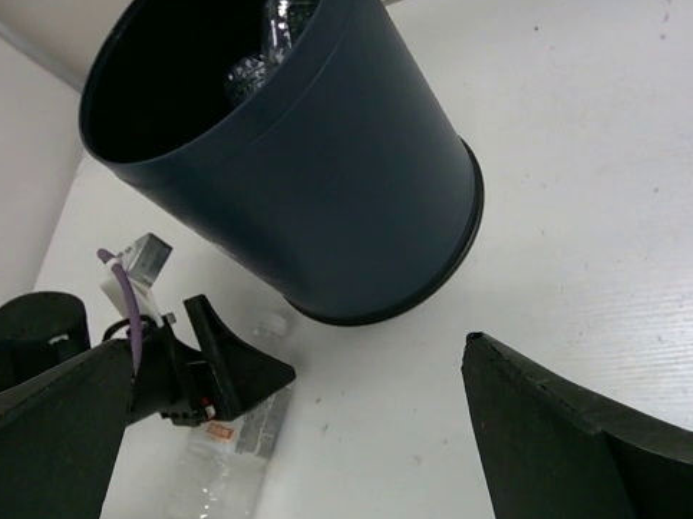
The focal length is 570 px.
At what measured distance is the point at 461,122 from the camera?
568 millimetres

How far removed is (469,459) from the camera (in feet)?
1.385

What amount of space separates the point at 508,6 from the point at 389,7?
0.157 m

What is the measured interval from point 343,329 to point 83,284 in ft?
1.410

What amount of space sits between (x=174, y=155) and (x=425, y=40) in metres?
0.417

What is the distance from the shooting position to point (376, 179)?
390 mm

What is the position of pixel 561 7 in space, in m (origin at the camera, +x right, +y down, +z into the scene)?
(0.211, -0.248, 0.572)

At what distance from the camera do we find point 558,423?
0.092 meters

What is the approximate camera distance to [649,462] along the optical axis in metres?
0.069

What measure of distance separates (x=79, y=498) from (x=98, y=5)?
2.935ft

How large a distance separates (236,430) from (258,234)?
8.36 inches

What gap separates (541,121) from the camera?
0.524m

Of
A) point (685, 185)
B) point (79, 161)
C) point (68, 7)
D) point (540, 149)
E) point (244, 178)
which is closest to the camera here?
point (244, 178)

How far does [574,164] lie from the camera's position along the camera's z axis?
0.489 metres

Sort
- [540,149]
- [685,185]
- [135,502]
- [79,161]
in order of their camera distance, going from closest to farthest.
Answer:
[685,185] < [540,149] < [135,502] < [79,161]

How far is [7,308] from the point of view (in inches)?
13.62

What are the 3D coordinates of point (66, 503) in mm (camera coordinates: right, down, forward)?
(-54, 47, 105)

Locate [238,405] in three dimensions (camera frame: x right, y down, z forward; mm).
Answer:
(-83, 112, 431)

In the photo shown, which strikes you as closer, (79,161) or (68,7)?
(68,7)

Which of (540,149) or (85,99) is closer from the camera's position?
(85,99)

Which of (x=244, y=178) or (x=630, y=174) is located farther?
(x=630, y=174)

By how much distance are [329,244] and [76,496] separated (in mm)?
311

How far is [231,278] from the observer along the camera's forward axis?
2.056 feet
